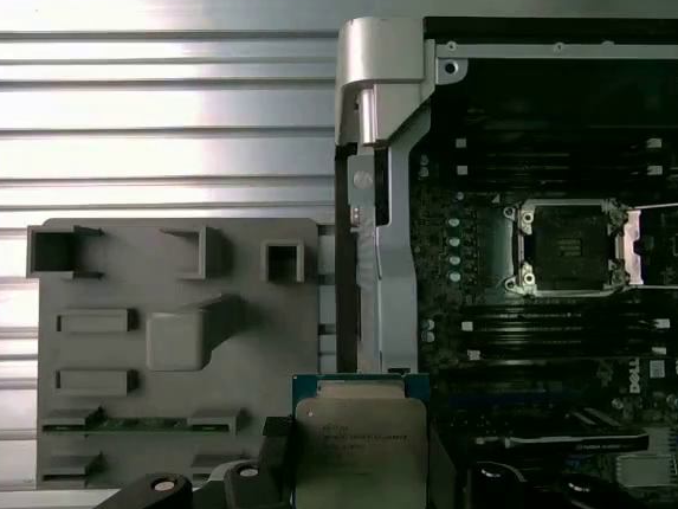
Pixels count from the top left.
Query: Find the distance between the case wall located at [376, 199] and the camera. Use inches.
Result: Approximately 8.9 inches.
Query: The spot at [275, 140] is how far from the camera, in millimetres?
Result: 380 millimetres or so.
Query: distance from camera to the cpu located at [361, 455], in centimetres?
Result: It's 15.1 centimetres away.
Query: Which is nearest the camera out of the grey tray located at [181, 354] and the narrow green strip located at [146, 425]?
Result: The grey tray is nearer.
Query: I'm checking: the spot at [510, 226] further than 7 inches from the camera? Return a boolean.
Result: True
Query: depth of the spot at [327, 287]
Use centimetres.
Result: The depth is 37.8 centimetres.
